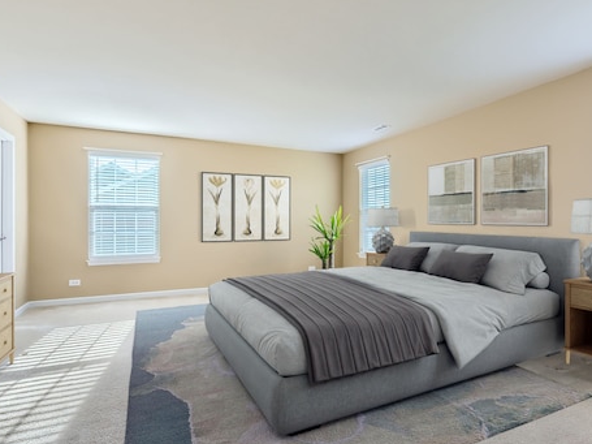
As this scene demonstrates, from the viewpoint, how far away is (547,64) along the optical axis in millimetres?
3049

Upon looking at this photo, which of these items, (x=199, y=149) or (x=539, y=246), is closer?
(x=539, y=246)

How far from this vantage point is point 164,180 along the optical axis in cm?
627

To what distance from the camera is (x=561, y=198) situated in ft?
11.1

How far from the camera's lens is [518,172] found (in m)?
3.79

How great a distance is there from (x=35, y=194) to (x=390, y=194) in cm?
504

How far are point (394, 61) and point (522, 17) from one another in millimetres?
1040

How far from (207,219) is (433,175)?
367 cm

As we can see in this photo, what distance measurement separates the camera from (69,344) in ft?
13.3

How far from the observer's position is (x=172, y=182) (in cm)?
630

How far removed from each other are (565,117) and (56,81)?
15.8ft

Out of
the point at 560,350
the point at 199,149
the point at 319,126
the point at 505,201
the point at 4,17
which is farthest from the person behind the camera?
the point at 199,149

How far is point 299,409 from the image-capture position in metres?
2.20

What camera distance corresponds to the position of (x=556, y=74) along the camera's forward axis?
3.27 metres

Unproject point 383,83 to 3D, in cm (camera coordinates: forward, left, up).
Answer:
(368, -87, 136)

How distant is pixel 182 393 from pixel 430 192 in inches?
149

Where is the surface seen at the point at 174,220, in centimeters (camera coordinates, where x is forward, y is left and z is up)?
(635, 187, 3)

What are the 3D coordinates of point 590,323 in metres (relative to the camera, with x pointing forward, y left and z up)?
(3.10, -2.55, -0.88)

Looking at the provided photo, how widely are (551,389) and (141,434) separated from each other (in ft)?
8.76

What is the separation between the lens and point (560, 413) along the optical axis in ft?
7.45

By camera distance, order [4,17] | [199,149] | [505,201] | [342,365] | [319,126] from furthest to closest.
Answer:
[199,149]
[319,126]
[505,201]
[4,17]
[342,365]

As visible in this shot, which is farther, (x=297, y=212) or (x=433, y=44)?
(x=297, y=212)

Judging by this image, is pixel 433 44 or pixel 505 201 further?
pixel 505 201
